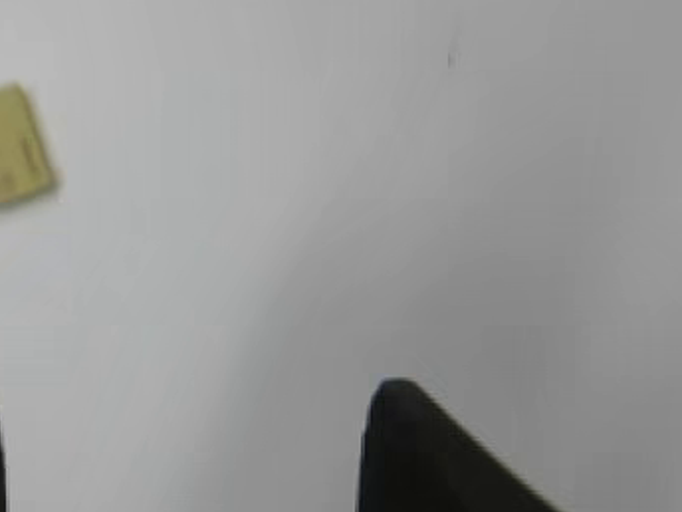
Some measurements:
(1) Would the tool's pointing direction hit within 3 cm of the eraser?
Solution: no
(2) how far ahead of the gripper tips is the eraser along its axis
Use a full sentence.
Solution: The approach-axis offset between the TCP and the eraser is 16.9 cm.
